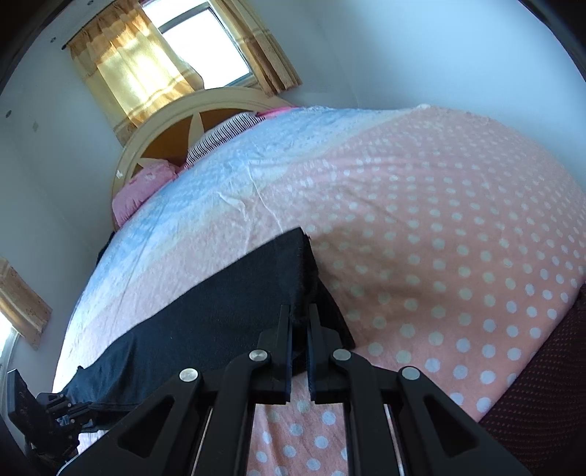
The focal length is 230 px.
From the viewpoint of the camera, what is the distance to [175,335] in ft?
0.678

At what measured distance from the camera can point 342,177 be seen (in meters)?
0.283

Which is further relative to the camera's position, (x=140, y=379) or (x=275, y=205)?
(x=275, y=205)

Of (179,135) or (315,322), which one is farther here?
(179,135)

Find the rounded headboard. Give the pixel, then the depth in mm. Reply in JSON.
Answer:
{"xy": [161, 121], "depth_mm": 1345}

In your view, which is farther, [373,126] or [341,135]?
[341,135]

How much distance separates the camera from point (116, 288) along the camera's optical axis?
48.9 cm

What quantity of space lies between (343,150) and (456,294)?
308mm

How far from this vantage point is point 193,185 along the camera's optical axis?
0.783m

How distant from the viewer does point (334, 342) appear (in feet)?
0.281

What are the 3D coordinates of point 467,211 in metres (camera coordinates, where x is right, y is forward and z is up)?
(0.149, 0.152, 0.036)

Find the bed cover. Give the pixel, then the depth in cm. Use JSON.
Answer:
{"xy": [421, 227], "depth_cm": 16.6}

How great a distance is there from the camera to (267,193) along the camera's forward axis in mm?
384

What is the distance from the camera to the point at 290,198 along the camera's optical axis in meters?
0.317

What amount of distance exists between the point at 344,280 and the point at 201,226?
35.5cm

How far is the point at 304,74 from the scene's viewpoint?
146.3cm

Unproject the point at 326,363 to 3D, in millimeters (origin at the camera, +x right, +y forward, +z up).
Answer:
(11, 73, -39)

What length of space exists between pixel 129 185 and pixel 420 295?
1.778 meters

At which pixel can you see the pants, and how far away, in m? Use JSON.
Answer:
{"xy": [220, 315], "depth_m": 0.191}

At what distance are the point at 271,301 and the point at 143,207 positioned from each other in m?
1.435
